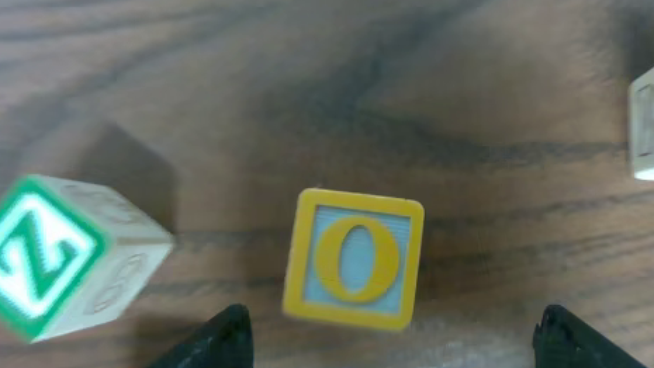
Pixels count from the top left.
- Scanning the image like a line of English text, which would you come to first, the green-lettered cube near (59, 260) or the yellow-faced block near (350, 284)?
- the green-lettered cube
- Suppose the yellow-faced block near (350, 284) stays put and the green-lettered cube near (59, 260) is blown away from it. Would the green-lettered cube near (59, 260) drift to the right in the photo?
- no
